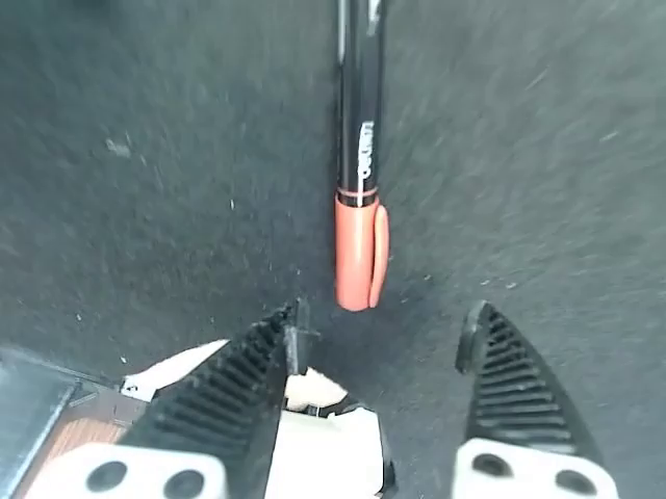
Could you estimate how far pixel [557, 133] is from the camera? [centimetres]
12.7cm
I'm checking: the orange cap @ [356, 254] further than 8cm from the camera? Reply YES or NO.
YES
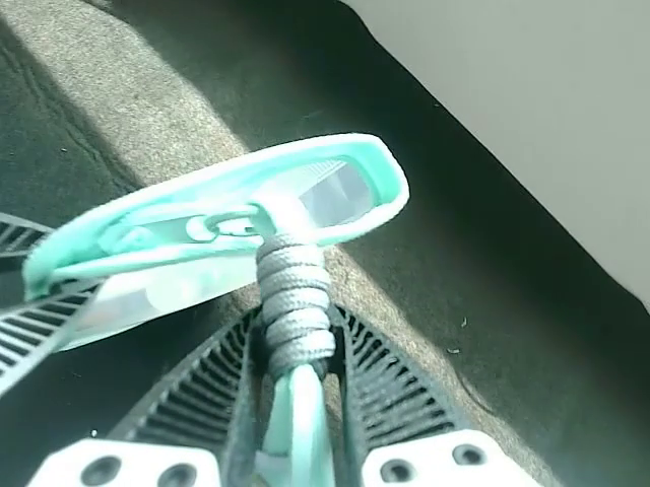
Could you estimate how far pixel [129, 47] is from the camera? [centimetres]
38.6cm
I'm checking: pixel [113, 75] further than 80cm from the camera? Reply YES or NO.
NO
